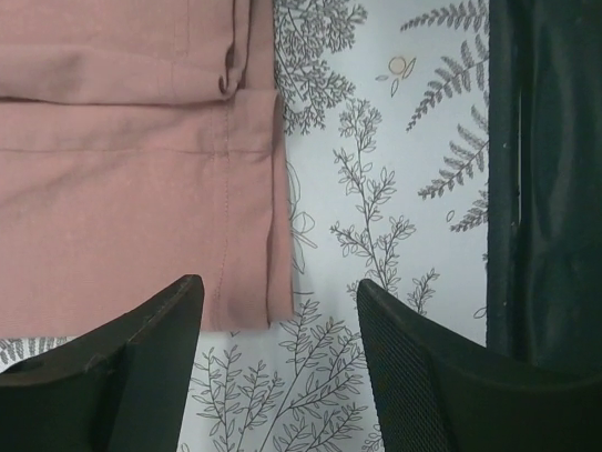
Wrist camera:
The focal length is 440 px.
- Find the depth of point (x=591, y=62). Report lengths in mm. Format: JSON
- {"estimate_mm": 188}
- Find the depth of point (x=50, y=251). Report lengths in mm. Format: JSON
- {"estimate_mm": 189}
- Find the depth of point (x=246, y=322). Report lengths in mm. Format: JSON
- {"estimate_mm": 186}
- Find the depth of point (x=37, y=173). Report lengths in mm. Format: JSON
- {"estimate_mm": 190}
- Find the depth of point (x=312, y=263). Report lengths in mm. Format: JSON
- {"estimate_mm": 188}
